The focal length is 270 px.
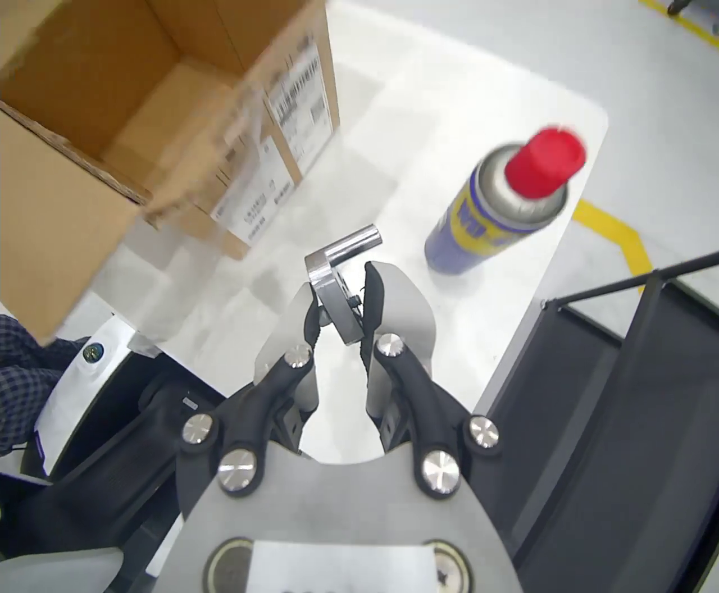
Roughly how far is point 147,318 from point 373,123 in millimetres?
382

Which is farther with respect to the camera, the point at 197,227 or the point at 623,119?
the point at 623,119

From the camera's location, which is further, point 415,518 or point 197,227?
point 197,227

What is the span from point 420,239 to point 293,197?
0.577ft

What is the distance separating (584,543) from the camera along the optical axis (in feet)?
1.304

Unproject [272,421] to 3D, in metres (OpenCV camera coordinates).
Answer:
(-0.020, 0.036, 0.070)

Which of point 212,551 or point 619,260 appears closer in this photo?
point 212,551

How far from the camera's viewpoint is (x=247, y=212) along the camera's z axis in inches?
11.81

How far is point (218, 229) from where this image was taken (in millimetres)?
276

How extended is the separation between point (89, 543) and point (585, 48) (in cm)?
230.7

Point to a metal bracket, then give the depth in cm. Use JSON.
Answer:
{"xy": [342, 247], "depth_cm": 11.9}

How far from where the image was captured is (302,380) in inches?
3.26

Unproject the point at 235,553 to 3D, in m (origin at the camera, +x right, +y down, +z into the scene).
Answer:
(-0.021, 0.049, 0.046)

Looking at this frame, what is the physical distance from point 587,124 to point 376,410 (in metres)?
0.486

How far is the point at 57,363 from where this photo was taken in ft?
2.291

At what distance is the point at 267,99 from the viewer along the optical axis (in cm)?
22.8

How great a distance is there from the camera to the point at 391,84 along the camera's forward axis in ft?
1.212

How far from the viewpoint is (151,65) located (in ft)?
1.233
